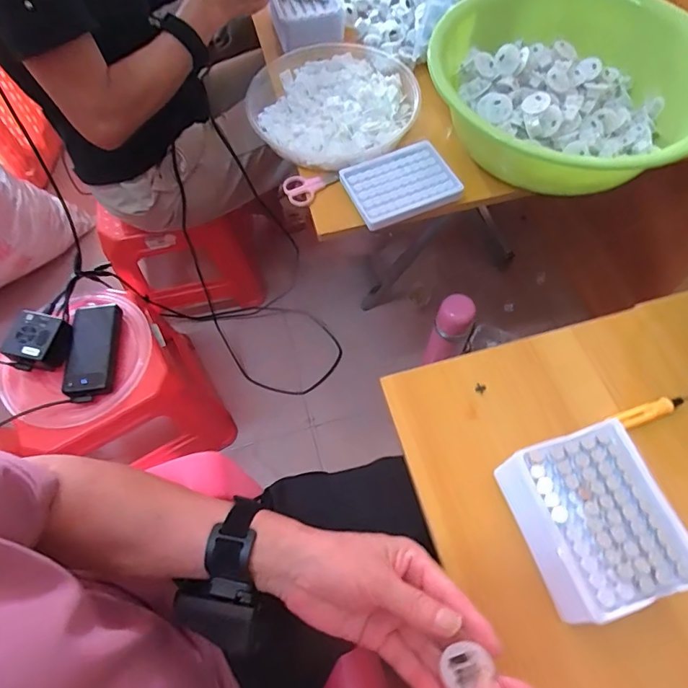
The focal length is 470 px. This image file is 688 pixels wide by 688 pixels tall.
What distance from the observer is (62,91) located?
51.1 cm

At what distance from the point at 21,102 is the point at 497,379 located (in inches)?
42.59

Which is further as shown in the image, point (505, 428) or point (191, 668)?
point (505, 428)

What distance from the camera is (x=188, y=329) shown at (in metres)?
1.045

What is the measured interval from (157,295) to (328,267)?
37.0 cm

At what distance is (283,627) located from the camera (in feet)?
1.753

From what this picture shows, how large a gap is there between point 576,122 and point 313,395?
2.185ft

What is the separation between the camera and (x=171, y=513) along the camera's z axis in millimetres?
366

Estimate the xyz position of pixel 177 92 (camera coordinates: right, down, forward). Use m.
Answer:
(-0.210, -0.317, 0.594)

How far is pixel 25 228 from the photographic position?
0.978m

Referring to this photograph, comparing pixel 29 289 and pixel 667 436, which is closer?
pixel 667 436

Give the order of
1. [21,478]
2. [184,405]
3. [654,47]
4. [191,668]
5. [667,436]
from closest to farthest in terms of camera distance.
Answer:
[21,478] < [191,668] < [667,436] < [654,47] < [184,405]

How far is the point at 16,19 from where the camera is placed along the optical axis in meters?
0.440

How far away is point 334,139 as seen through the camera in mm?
604

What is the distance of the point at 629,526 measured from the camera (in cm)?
35.8

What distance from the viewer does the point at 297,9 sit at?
0.645 meters

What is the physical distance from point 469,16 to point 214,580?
26.31 inches

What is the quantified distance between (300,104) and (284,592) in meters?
0.589

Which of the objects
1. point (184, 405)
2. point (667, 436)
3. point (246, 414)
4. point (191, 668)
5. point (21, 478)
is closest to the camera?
point (21, 478)

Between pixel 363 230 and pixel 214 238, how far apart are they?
32.1cm

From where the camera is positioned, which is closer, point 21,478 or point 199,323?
point 21,478

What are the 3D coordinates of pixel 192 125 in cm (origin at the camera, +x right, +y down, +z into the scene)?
(-22.5, -32.3, 69.7)

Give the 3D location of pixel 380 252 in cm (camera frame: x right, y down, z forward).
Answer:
(7.9, -19.8, 102.3)
